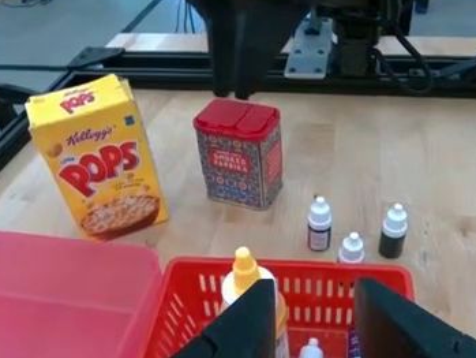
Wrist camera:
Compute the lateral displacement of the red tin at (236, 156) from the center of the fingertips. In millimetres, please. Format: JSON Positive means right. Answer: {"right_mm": -39}
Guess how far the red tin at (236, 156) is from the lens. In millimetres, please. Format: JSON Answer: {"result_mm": 363}
